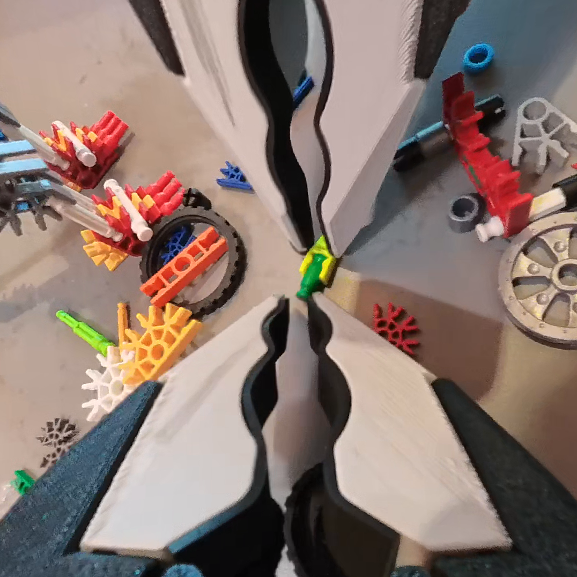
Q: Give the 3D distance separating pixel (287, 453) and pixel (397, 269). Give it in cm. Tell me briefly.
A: As the crow flies, pixel (287, 453) to pixel (397, 269) is 7.4 cm.
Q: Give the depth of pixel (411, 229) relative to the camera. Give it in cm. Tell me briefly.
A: The distance between the lens and pixel (411, 229) is 15.3 cm.
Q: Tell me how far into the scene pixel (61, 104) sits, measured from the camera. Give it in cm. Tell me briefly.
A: The camera is separated from pixel (61, 104) by 25.0 cm.
